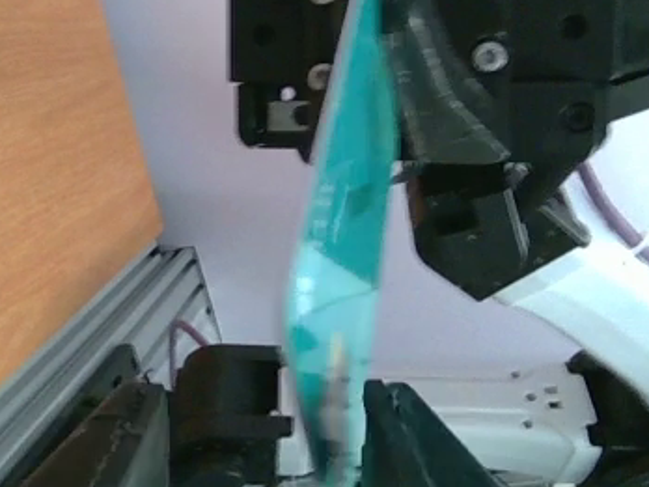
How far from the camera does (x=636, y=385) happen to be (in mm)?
412

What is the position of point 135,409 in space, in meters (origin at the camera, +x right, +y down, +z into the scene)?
(-0.022, 0.019, 0.087)

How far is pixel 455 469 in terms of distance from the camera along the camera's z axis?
2.89 inches

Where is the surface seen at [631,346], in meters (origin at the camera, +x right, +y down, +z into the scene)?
(0.153, 0.050, 0.386)

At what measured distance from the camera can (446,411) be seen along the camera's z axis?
474 mm

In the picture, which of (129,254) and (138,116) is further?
(138,116)

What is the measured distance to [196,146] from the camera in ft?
2.421

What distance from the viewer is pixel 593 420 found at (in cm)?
46.6

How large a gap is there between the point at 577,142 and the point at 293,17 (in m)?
0.081

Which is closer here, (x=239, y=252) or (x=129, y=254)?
(x=129, y=254)

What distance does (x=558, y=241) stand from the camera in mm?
324

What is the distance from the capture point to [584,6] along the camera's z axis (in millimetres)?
184

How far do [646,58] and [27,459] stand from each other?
0.406m

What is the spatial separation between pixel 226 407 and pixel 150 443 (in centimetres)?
36.9

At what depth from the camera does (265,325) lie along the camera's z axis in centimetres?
82.2

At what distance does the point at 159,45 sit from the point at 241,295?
284 millimetres

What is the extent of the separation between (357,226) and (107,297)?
529mm

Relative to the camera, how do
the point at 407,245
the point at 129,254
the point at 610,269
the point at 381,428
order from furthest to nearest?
the point at 407,245 → the point at 129,254 → the point at 610,269 → the point at 381,428

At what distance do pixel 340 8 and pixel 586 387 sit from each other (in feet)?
1.213

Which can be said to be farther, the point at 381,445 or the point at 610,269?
the point at 610,269

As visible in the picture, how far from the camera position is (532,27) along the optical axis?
0.186m

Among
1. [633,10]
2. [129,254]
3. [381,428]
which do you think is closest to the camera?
[381,428]

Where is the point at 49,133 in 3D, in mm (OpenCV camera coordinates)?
(-210, -83, 537)
